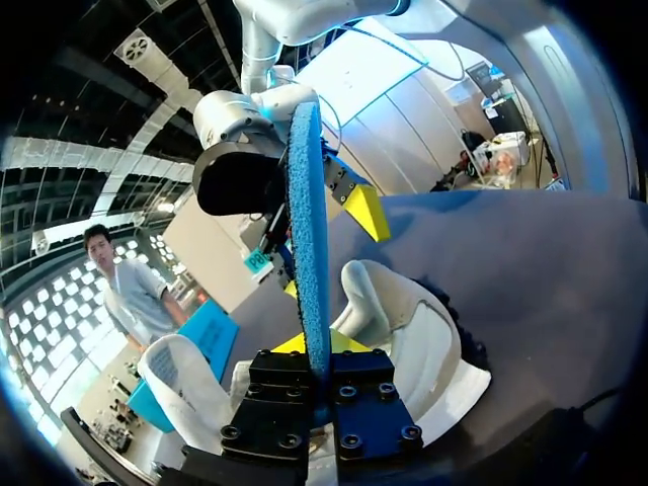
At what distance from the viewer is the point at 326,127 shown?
182.2 cm

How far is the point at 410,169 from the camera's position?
2093 mm

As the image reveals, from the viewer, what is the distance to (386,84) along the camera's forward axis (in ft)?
4.22

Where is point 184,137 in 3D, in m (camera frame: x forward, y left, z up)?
(4.602, 3.951, 3.185)

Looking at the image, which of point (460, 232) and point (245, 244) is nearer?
point (460, 232)

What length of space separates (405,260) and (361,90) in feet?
5.57

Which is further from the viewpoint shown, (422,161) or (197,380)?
(422,161)

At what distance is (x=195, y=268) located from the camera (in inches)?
93.42

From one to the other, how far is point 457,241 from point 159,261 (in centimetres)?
758.5

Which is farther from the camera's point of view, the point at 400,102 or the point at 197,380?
the point at 400,102

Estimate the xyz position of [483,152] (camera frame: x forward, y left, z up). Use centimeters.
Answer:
(156.2, -164.1, 97.7)

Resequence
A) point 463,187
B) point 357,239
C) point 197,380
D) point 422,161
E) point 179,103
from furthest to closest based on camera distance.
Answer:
1. point 179,103
2. point 422,161
3. point 463,187
4. point 357,239
5. point 197,380

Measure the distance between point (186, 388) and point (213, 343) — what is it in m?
0.47

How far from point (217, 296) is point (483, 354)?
2.84 meters

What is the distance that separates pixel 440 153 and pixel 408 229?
7.668 ft

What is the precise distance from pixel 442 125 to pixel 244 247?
2.55m

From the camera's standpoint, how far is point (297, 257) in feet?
0.21

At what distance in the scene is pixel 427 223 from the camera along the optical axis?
331 mm

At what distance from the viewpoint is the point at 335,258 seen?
0.52 meters

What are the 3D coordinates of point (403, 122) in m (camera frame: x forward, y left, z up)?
(1.922, -0.882, 1.374)

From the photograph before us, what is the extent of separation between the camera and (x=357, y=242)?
1.645 ft

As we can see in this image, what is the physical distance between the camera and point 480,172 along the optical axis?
166.4 cm

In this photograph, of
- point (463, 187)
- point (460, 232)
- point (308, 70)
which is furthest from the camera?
point (463, 187)
